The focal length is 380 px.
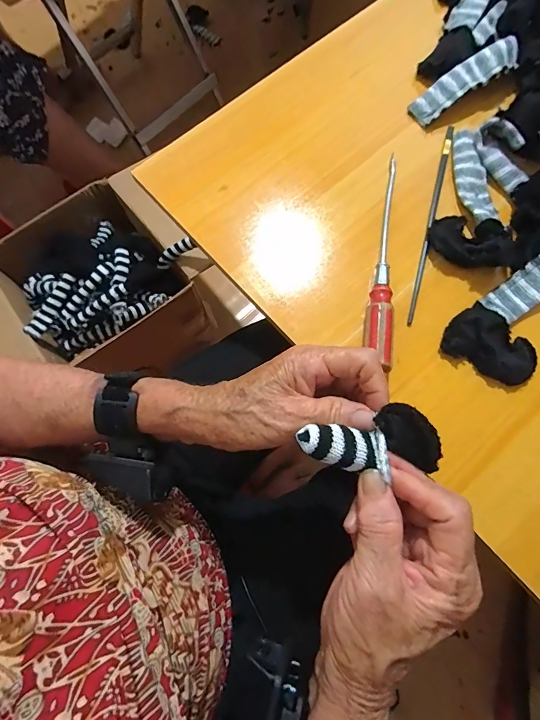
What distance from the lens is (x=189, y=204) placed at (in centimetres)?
40.1

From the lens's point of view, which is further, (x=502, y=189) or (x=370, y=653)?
(x=502, y=189)

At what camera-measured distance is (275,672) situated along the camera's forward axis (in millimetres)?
237

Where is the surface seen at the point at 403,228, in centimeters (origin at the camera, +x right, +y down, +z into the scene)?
(13.7, -13.5, 39.0)

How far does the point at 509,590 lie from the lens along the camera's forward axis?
27.38 inches

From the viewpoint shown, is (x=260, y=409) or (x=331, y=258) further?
(x=331, y=258)

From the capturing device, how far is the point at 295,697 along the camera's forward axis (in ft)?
0.782

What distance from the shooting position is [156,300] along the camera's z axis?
0.659 m

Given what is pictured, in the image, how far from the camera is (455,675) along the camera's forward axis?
703mm

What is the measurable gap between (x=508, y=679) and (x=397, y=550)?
74.8 cm

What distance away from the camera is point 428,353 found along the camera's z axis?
0.351 m

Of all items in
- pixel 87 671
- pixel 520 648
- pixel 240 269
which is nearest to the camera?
pixel 87 671

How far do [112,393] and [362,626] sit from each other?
210 millimetres

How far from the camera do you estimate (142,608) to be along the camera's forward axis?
0.861ft

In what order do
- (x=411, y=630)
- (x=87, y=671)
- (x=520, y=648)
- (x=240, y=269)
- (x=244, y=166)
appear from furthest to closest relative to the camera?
(x=520, y=648), (x=244, y=166), (x=240, y=269), (x=87, y=671), (x=411, y=630)

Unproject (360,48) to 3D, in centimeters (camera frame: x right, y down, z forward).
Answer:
(11.1, -38.4, 46.6)

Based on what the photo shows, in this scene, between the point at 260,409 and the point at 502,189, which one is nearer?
the point at 260,409

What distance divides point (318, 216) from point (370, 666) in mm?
367

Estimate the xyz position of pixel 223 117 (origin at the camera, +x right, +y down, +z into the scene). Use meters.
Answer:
(-0.054, -0.279, 0.436)

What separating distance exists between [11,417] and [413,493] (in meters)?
0.290

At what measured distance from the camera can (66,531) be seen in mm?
227

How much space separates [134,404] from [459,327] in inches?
11.33

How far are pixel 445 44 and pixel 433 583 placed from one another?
55.0cm
